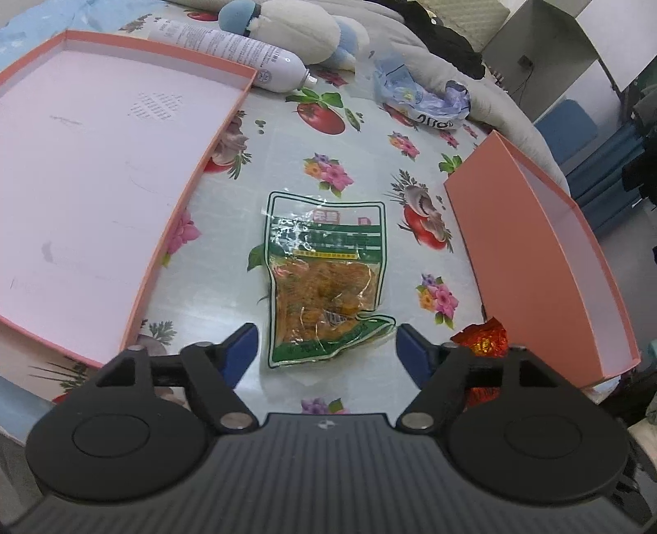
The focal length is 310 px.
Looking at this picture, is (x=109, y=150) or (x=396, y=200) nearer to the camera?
(x=109, y=150)

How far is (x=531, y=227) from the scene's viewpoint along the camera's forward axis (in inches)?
11.12

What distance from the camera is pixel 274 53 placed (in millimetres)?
314

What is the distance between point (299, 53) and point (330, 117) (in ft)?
0.343

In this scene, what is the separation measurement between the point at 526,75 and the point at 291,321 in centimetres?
244.0

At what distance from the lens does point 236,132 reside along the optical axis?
292 millimetres

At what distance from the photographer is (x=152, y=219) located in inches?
7.90

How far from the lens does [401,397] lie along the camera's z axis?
0.221 metres

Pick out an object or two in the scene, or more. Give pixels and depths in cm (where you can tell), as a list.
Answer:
- white bottle [230, 54]: 30.0 cm
- plush toy [287, 29]: 32.0 cm
- shallow orange lid [102, 176]: 19.4 cm
- crumpled plastic bag [418, 98]: 52.6 cm
- green-and-clear snack bag [326, 283]

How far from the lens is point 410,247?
0.322m

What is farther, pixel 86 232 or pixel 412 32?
pixel 412 32

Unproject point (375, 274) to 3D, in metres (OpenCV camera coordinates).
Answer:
(0.037, 0.013, 0.241)

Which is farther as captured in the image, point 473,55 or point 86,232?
point 473,55

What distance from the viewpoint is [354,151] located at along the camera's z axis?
0.368 metres

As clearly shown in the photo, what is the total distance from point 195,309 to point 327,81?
16.61 inches

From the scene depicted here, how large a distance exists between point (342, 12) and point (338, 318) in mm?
597

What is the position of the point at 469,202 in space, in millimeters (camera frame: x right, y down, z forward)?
(193, -76, 385)

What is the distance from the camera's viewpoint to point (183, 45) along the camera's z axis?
0.282 meters
